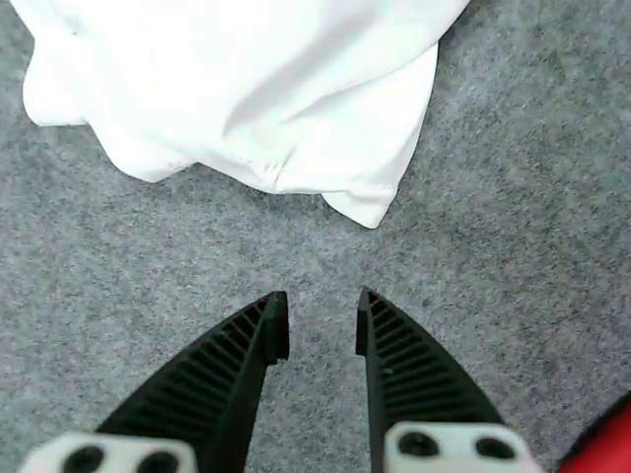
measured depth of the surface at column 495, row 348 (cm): 22
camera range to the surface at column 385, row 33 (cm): 14
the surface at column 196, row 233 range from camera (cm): 19
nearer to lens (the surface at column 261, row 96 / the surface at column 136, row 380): surface at column 261, row 96
